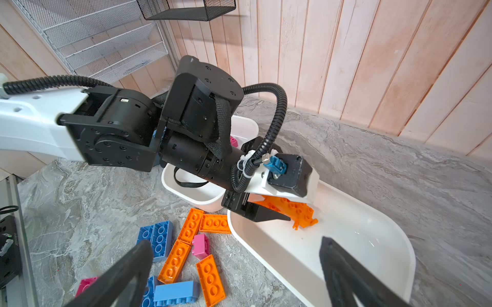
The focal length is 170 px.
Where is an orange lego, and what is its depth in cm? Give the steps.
Location: (214, 293)
Edge pixels: (200, 283), (219, 278)
Span in the image = √((219 - 200)² + (283 - 278)²) = 20 px
Real span ≈ 3.3 cm
Depth = focal length × real span / span in the image = 170 × 3.3 / 20 = 28.1 cm
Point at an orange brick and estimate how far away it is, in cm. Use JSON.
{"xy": [176, 258], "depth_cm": 31.9}
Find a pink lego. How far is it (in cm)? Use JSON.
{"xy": [200, 252], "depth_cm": 30.1}
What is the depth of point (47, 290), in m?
0.332
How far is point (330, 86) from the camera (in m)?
0.479
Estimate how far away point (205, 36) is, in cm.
66.9
